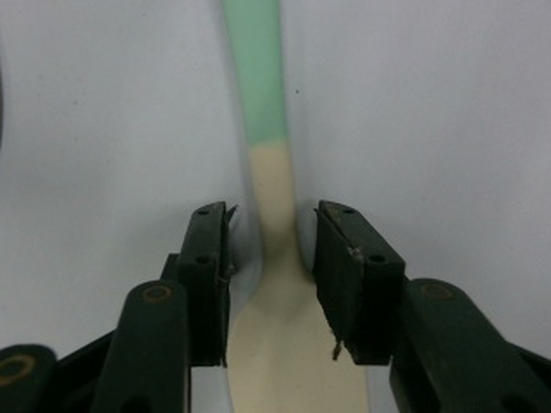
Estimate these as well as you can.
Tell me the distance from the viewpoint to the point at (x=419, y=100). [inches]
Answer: about 4.6 in
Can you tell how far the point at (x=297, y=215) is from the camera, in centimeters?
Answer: about 11.8 cm
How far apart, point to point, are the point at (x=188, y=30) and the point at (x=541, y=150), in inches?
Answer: about 4.5 in
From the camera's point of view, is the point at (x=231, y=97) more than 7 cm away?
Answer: yes
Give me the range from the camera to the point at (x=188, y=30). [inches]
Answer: about 4.2 in
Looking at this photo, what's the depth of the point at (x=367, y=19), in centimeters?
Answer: about 11.1 cm
